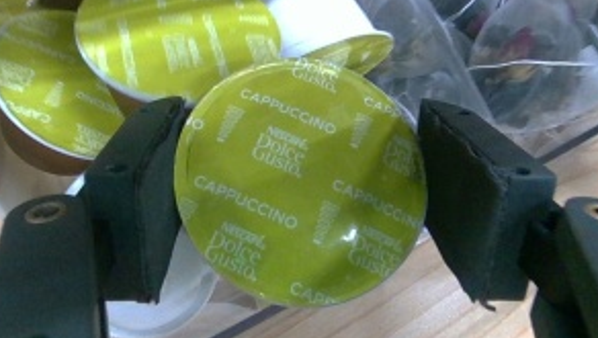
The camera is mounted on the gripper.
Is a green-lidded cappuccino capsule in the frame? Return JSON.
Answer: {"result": true}
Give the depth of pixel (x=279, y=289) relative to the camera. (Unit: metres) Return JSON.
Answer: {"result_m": 0.079}
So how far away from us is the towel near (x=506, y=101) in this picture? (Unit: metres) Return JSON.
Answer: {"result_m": null}
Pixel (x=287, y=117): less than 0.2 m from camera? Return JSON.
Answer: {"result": true}
